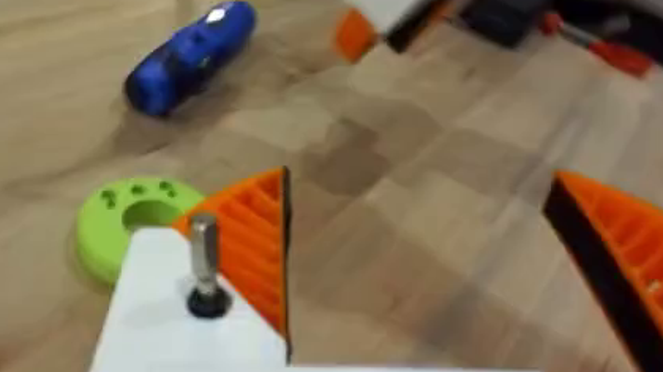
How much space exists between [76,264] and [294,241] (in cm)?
14.5

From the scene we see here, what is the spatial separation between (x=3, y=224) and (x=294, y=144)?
235mm

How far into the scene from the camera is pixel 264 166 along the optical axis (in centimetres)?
46.5

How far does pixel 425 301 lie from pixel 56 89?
369 millimetres

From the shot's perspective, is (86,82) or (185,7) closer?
(86,82)

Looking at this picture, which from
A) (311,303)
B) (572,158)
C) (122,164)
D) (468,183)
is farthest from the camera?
(572,158)

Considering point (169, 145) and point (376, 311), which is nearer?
point (376, 311)

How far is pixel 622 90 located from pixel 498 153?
0.246 m

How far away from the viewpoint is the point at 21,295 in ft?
1.080

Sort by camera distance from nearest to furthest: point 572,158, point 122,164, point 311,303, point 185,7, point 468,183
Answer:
1. point 311,303
2. point 122,164
3. point 468,183
4. point 572,158
5. point 185,7

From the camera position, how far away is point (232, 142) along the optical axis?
0.483 m

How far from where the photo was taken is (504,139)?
1.848ft

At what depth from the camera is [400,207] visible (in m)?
0.455

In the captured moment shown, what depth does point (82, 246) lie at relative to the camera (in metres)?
0.345

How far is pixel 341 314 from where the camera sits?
0.364m

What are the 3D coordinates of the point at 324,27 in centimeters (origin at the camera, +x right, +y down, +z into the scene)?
(-0.9, -19.3, 69.4)

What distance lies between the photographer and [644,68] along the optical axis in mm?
749

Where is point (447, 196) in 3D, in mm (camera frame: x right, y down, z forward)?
(93, 8, 477)

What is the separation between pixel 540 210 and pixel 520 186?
3.0cm

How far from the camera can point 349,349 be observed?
345 mm

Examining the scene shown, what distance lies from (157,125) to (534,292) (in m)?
0.322

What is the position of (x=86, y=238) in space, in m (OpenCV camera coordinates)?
(-0.152, 0.033, 0.345)

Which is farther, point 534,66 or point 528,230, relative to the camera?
point 534,66
